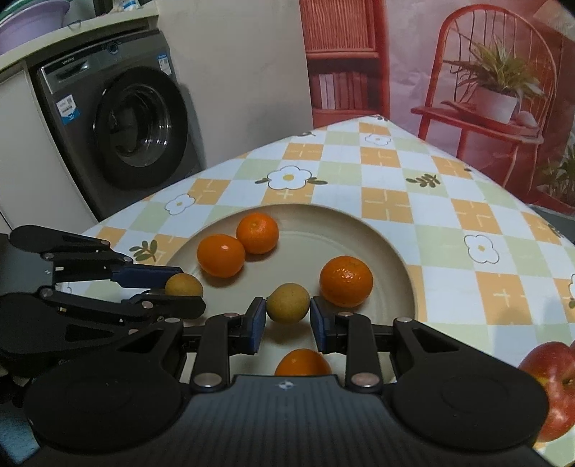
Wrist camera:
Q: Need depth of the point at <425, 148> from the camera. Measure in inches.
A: 14.2 in
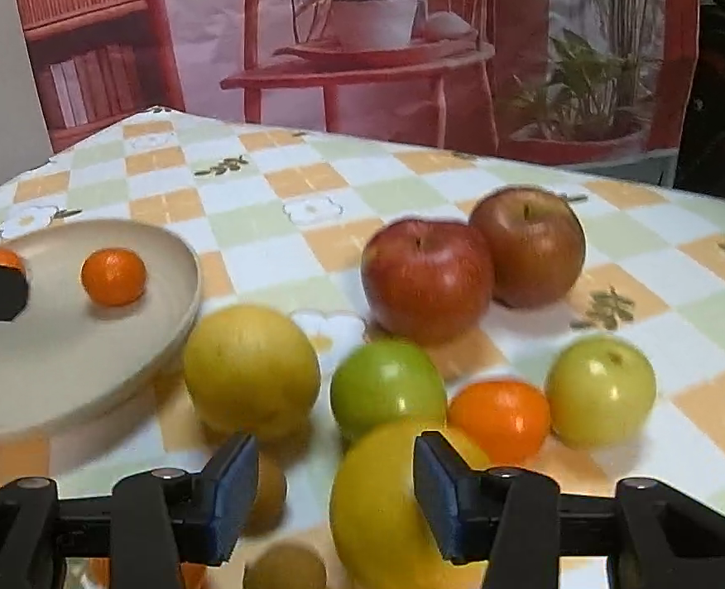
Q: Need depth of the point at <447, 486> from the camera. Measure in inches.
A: 4.1 in
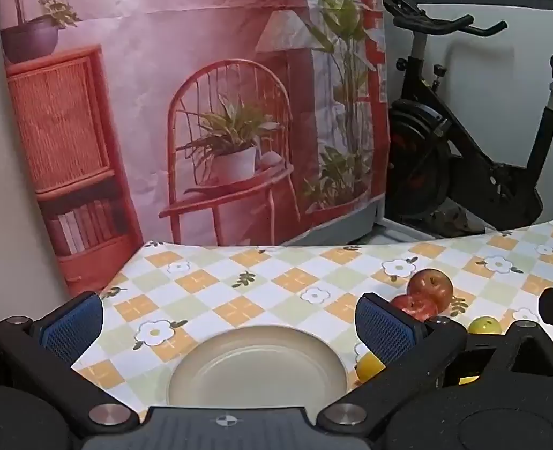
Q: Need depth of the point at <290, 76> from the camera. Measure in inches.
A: 44.1 in
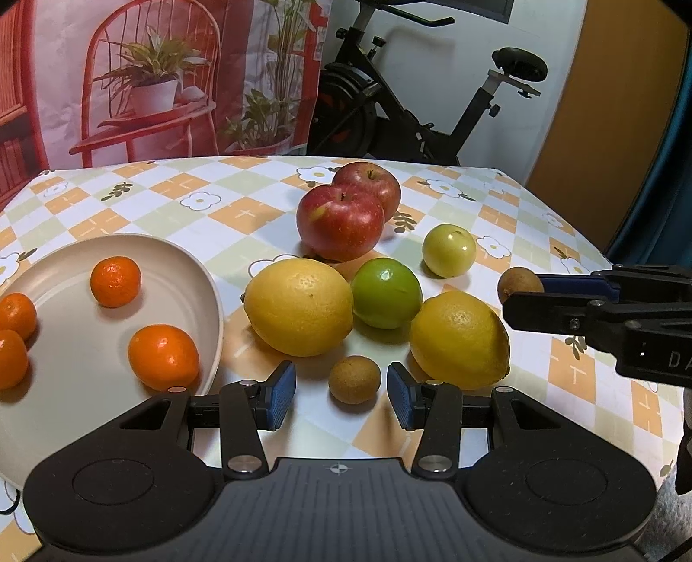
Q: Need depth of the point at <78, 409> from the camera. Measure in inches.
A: 5.1 in
